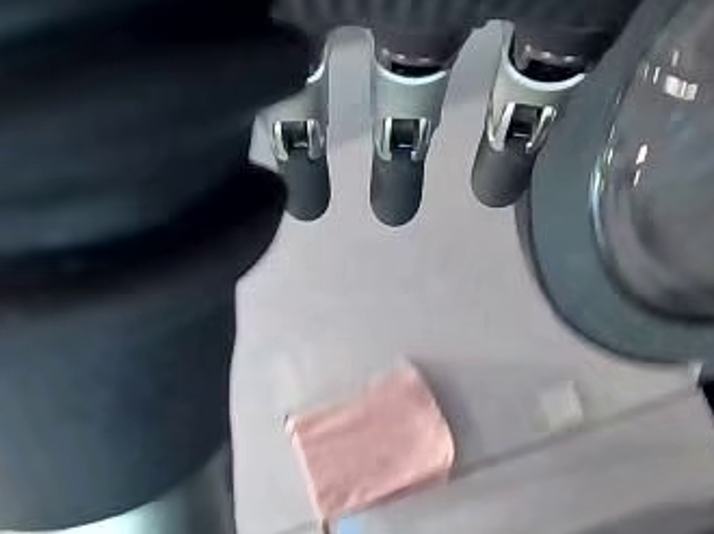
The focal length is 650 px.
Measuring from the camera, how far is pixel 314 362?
133.5 cm

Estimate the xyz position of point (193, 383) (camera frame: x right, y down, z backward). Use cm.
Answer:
(-1.6, 1.2, -6.5)

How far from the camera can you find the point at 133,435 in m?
0.061

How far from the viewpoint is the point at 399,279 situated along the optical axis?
4.564 ft

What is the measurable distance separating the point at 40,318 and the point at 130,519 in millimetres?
22

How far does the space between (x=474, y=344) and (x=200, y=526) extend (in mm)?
1298

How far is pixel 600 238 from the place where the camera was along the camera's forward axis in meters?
0.517

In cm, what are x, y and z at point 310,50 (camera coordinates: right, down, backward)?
(-0.4, -2.0, -6.2)

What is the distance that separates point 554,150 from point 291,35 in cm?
44.9

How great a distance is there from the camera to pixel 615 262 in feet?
1.748

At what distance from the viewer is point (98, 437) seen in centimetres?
6.0

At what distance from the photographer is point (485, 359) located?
4.326 feet

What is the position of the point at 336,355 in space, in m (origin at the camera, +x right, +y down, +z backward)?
(-0.040, 0.181, -1.336)

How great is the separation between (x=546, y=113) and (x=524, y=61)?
35 mm

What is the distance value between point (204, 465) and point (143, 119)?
3.7cm

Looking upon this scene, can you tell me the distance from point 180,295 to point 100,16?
24mm

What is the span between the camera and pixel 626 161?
1.594 ft

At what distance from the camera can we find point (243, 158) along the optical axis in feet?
0.183
